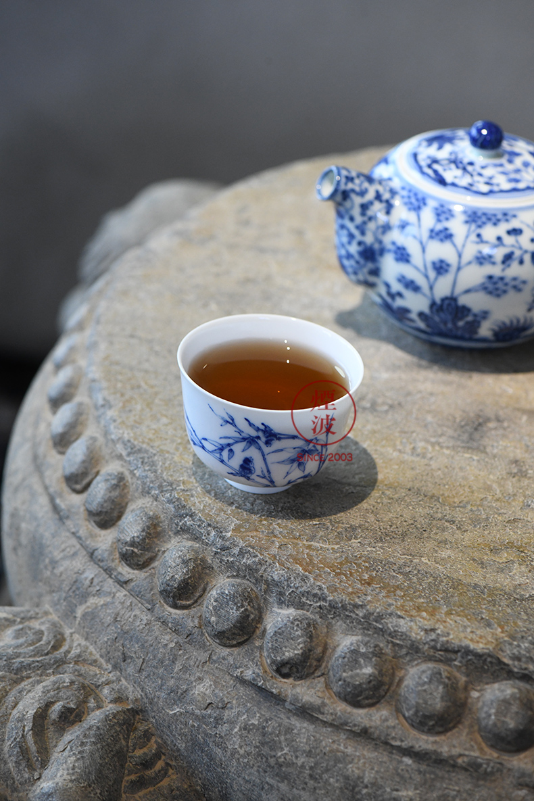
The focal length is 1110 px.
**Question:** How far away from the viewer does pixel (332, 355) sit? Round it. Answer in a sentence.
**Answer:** I'd say 16 inches.

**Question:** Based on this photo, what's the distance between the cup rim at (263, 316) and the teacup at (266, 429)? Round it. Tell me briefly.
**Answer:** About 2 inches apart.

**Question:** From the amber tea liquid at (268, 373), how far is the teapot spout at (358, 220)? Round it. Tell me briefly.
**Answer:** approx 4 inches

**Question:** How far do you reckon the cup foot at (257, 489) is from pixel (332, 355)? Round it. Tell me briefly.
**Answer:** About 2 inches, straight-line.

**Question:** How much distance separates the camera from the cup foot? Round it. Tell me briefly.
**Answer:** 16 inches from the camera.

